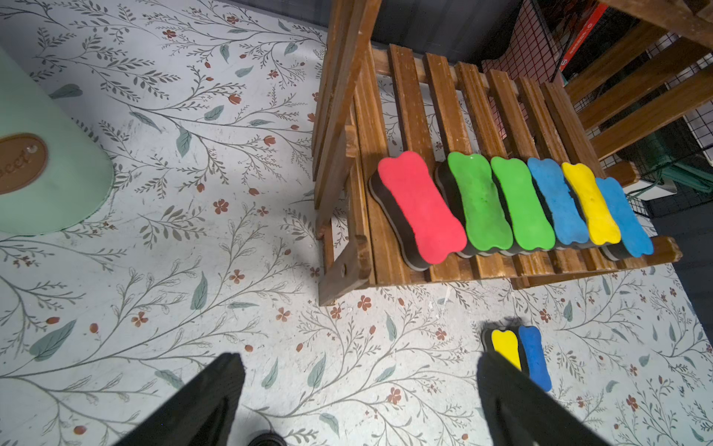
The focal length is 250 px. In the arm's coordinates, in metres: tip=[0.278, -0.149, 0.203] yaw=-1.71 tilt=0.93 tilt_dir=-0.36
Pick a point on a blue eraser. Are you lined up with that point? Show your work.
Blue eraser: at (570, 226)
Spot straight below the gripper: (306, 351)
Error right in the picture: about 0.171 m
Error up in the picture: about 0.081 m
Picture right, in the arm's axes = (cos(yaw), sin(yaw)) = (cos(-1.71), sin(-1.71)) = (-0.139, -0.990)
Picture up, in the arm's axes = (-sin(yaw), cos(yaw)) = (0.990, -0.139)
Move = error right * picture right + error up * picture up = 0.171 * (-0.139, -0.990) + 0.081 * (0.990, -0.139) = (0.056, -0.181) m
New position = tip + move = (0.278, -0.149) + (0.056, -0.181) = (0.334, -0.330) m
Distance to move = sqrt(0.056^2 + (-0.181)^2) = 0.189 m
Lined up (within 0.02 m)? 0.189 >= 0.02, so no
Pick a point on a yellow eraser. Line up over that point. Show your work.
Yellow eraser: at (605, 233)
Spot straight below the gripper: (306, 351)
Error right in the picture: about 0.206 m
Error up in the picture: about 0.079 m
Picture right, in the arm's axes = (cos(yaw), sin(yaw)) = (cos(-1.71), sin(-1.71)) = (-0.139, -0.990)
Picture up, in the arm's axes = (-sin(yaw), cos(yaw)) = (0.990, -0.139)
Move = error right * picture right + error up * picture up = 0.206 * (-0.139, -0.990) + 0.079 * (0.990, -0.139) = (0.050, -0.215) m
New position = tip + move = (0.278, -0.149) + (0.050, -0.215) = (0.328, -0.364) m
Distance to move = sqrt(0.050^2 + (-0.215)^2) = 0.221 m
Lined up before moving (within 0.02 m)? 0.221 >= 0.02, so no
